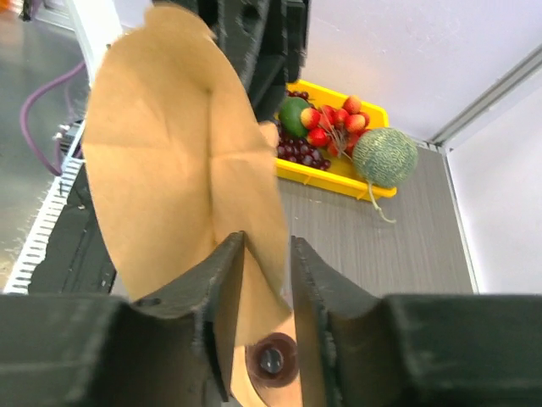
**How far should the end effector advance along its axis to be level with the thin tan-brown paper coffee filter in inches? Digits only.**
0.5

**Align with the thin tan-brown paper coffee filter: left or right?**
left

